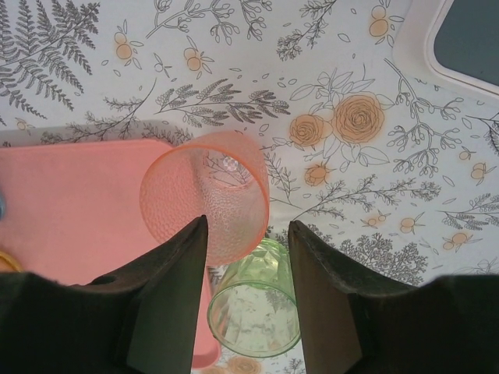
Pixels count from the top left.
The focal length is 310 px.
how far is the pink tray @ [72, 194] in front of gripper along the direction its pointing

Looking down the gripper's axis, the fingertips are behind the pink tray @ [72, 194] by 0.102 m.

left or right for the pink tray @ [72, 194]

With the gripper as reference, the pink tray @ [72, 194] sits to the left.

